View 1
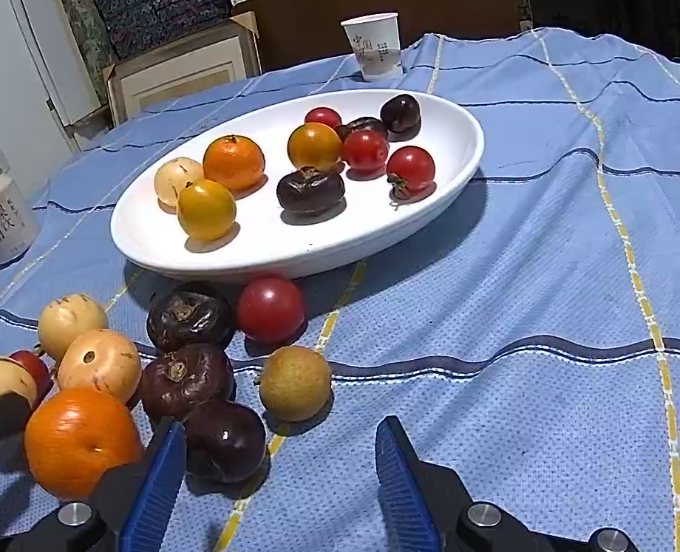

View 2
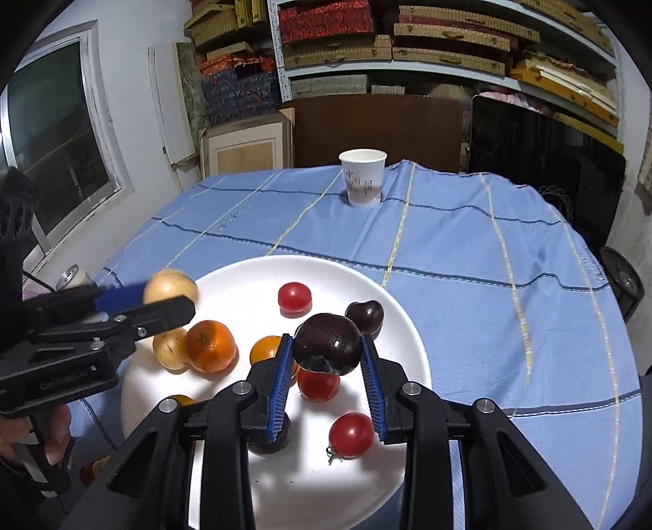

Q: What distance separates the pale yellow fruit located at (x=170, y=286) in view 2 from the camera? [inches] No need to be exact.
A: Approximately 5 inches
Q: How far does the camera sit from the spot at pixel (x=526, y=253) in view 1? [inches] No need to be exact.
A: Approximately 8 inches
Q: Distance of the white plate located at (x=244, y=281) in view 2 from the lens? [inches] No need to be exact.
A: Approximately 10 inches
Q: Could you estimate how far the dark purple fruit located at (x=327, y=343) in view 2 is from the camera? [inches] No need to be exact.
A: Approximately 4 inches
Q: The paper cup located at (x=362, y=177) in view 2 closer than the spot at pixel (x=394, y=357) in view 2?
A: No
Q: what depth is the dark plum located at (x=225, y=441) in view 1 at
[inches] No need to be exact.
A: Approximately 5 inches
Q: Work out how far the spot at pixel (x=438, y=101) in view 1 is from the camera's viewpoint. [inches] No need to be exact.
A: Approximately 13 inches
